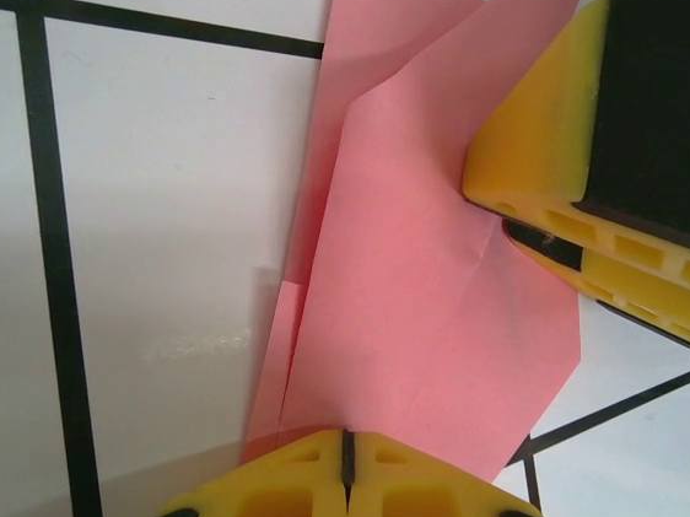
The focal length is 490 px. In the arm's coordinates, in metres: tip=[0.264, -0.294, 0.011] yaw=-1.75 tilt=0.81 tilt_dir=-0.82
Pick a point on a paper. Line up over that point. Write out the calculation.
Paper: pixel (430, 289)
Where the gripper would land: (336, 452)
Error right in the image ≈ 0.023 m
Error up in the image ≈ 0.035 m
Image right, in the arm's axes = (cos(yaw), sin(yaw)) = (cos(-1.75), sin(-1.75)) = (-0.178, -0.984)
Image up, in the arm's axes = (-sin(yaw), cos(yaw)) = (0.984, -0.178)
Move = error right × image right + error up × image up = 0.023 × (-0.178, -0.984) + 0.035 × (0.984, -0.178) = (0.030, -0.029) m
New position = tip + move = (0.264, -0.294) + (0.030, -0.029) = (0.294, -0.323) m
Length of the move = √(0.030² + (-0.029)²) = 0.042 m
Lined up before moving (within 0.02 m)? 0.042 ≥ 0.02, so no
